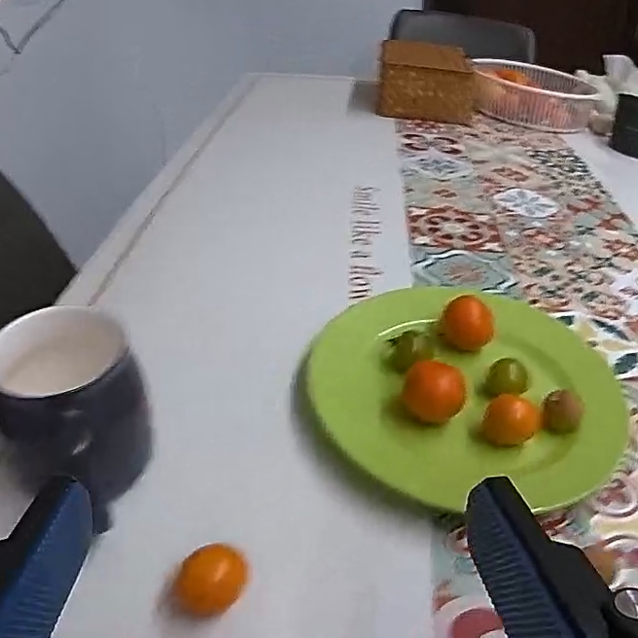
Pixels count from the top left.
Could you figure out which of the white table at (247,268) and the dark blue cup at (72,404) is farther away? white table
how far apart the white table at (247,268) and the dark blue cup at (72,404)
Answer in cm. 28.0
